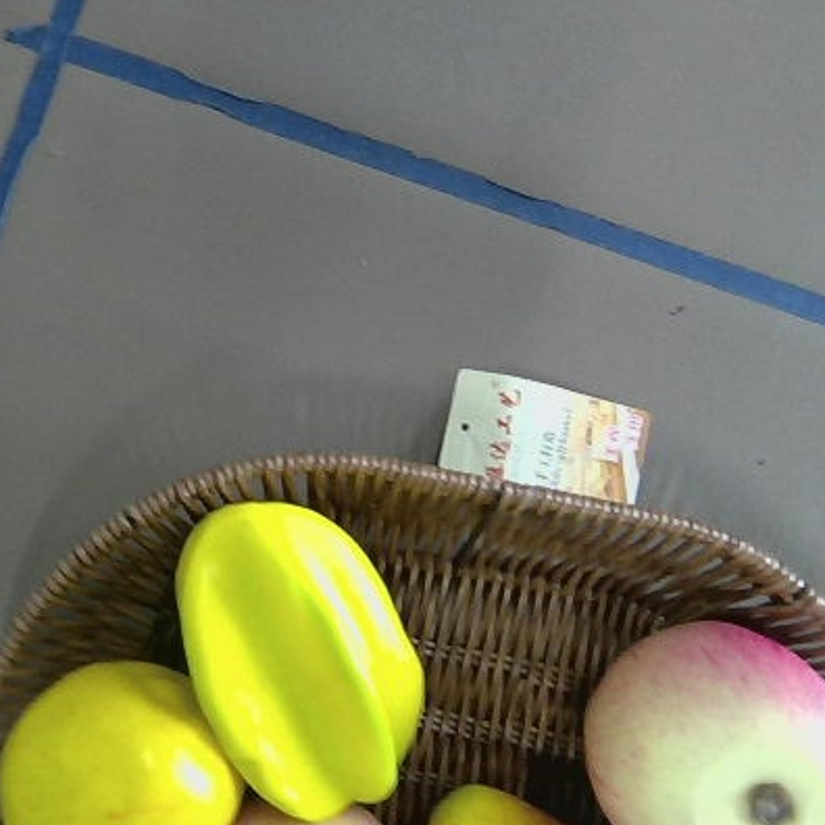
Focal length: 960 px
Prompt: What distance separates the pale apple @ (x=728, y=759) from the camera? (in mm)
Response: 278 millimetres.

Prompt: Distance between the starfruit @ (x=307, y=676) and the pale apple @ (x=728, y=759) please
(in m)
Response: Around 0.124 metres.

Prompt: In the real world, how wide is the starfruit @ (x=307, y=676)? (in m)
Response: The starfruit @ (x=307, y=676): about 0.064 metres.

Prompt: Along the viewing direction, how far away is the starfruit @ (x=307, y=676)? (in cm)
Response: About 28.1 centimetres from the camera.

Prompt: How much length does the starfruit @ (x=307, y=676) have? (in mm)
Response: I'd guess 101 millimetres.

